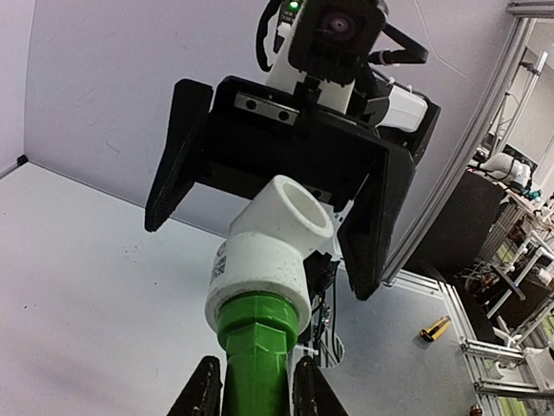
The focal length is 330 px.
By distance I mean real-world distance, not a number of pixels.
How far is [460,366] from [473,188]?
93.4 cm

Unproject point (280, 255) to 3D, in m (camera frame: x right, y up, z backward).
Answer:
(0.001, -0.016, -0.112)

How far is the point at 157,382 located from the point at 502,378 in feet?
2.60

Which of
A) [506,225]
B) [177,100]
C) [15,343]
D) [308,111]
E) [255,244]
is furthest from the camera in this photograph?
[506,225]

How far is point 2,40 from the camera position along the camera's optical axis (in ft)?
1.54

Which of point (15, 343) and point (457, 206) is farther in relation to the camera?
point (457, 206)

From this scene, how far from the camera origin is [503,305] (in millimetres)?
1947

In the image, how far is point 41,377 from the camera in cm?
33.0

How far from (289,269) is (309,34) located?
0.336ft

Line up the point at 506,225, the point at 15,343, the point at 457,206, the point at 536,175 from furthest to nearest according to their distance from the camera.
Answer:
the point at 536,175, the point at 506,225, the point at 457,206, the point at 15,343

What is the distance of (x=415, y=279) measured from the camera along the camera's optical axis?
2.846 feet

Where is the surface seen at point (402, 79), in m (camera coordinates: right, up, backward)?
(0.251, 0.251, -0.576)

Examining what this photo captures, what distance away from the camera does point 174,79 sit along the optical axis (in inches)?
24.06

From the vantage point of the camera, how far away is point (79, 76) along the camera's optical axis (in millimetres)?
609

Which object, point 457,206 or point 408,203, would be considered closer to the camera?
point 408,203

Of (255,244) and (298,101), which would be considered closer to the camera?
(255,244)

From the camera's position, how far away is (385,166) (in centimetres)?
16.4

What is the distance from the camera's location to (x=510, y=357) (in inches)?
26.35

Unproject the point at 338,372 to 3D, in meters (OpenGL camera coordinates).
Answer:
(0.112, -0.295, -0.527)

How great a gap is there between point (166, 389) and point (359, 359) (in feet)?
1.18

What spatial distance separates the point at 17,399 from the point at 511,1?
1095 millimetres

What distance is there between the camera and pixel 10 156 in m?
0.66

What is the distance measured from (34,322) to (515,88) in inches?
122.03
